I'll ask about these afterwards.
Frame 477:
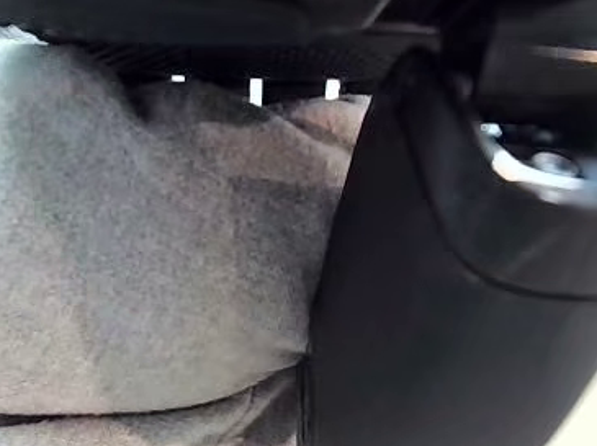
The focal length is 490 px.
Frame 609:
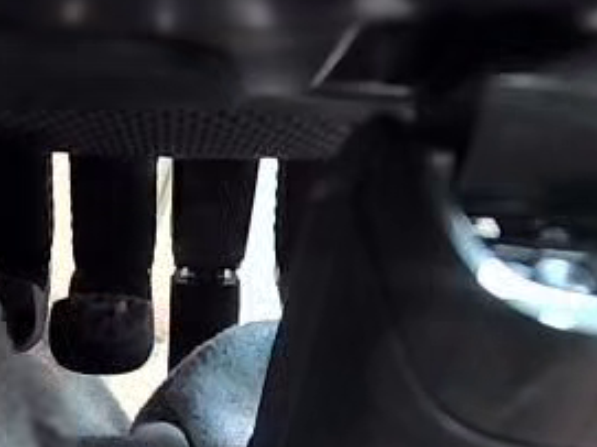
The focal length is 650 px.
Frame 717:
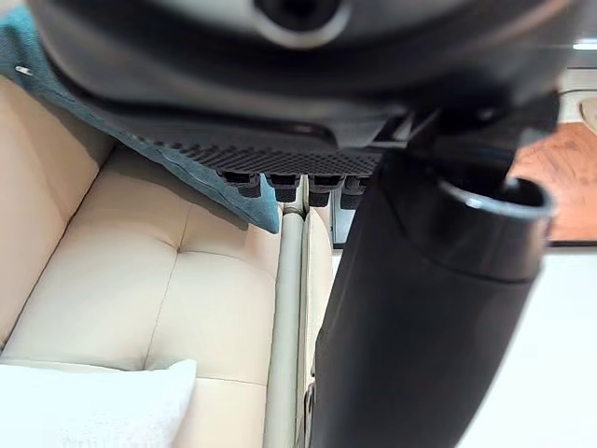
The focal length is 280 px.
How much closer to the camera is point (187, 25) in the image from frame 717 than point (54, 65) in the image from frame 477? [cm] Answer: 2.9cm
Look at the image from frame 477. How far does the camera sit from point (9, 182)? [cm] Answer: 6.5cm
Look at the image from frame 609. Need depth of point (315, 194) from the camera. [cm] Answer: 6.4cm
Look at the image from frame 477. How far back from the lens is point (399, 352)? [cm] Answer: 6.2cm
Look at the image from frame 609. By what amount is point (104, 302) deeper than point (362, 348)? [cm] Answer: 8.1cm
